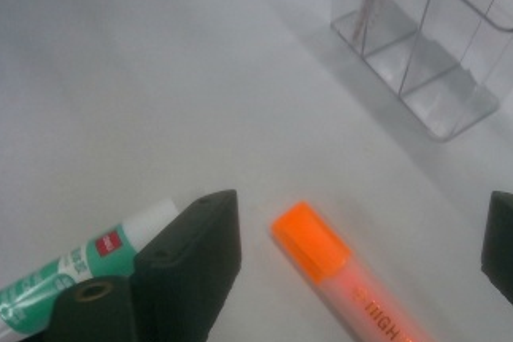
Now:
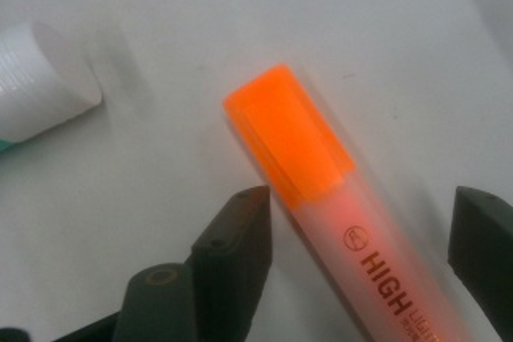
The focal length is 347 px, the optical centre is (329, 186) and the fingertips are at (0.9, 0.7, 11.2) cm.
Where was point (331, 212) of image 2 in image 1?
[342, 280]
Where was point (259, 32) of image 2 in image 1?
[285, 184]
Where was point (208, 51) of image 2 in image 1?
[256, 198]
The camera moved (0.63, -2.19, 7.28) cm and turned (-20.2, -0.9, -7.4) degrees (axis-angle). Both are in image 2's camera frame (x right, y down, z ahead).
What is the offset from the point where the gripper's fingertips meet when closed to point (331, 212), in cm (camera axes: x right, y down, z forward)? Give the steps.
Match in image 1: (342, 280)
Lens distortion: small
Without the rotation = (342, 280) rotated by (20.2, 0.9, 7.4) degrees = (343, 157)
Parallax in y = 157 - 212 = -55 px
Pixels from centre = 157 - 186 = -29 px
Depth = (focal length × move down - pixels from centre × move ahead) / parallax = (347 × (-2.19) - (-29) × 7.28) / (-55) = (-759.93 - (-211.12)) / (-55) = -548.81 / (-55) = 10.0 cm
Right of the camera = (x - centre x) × depth / focal length = (331 - 329) × 10.0 / 347 = 0.1 cm
Down from the camera = (y - centre y) × depth / focal length = (212 - 186) × 10.0 / 347 = 0.7 cm
From the fingertips = (right, down, depth) - fingertips = (0.1, 0.7, 10.0) - (0.9, 0.7, 11.2) = (-0.8, 0.0, -1.2) cm
Between the fingers? yes
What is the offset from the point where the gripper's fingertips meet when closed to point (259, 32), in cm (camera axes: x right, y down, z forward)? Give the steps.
Match in image 1: (285, 184)
Lens distortion: small
Without the rotation = (285, 184) rotated by (20.2, 0.9, 7.4) degrees = (297, 51)
Parallax in x = 297 - 259 = 38 px
Pixels from centre = 297 - 329 = -32 px
Depth = (focal length × move right - pixels from centre × move ahead) / parallax = (347 × 0.63 - (-32) × 7.28) / 38 = (218.61 - (-232.96)) / 38 = 451.57 / 38 = 11.9 cm
Right of the camera = (x - centre x) × depth / focal length = (259 - 329) × 11.9 / 347 = -2.4 cm
Down from the camera = (y - centre y) × depth / focal length = (32 - 186) × 11.9 / 347 = -5.3 cm
From the fingertips = (right, down, depth) - fingertips = (-2.4, -5.3, 11.9) - (0.9, 0.7, 11.2) = (-3.3, -6.0, 0.7) cm
Between the fingers? no
